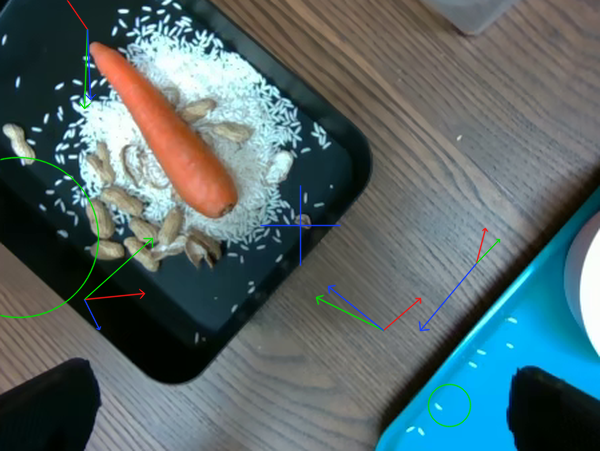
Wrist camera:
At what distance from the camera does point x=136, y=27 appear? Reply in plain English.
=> 27.2 centimeters.
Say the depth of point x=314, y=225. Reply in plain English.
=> Close to 27.0 centimeters.
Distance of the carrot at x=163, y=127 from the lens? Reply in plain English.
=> Looks like 24.4 centimeters.
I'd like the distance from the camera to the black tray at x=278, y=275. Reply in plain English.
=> About 27.5 centimeters.
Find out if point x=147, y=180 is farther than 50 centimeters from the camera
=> No.
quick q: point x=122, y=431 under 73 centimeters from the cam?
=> Yes.
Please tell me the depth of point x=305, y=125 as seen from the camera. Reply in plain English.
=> It's about 26.5 centimeters away.
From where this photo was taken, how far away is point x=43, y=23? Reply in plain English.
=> It's roughly 28.0 centimeters from the lens.
